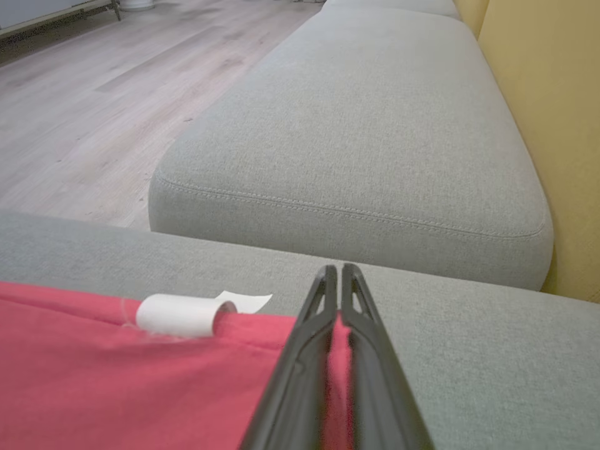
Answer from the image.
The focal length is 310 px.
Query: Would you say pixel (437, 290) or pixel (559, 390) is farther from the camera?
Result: pixel (437, 290)
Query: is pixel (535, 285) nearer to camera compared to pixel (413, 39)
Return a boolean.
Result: true
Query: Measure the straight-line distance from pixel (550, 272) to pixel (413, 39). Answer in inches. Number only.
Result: 26.0
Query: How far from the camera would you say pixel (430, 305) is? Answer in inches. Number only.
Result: 9.2
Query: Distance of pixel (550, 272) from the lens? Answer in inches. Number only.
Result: 14.6
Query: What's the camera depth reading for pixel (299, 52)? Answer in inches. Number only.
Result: 27.2
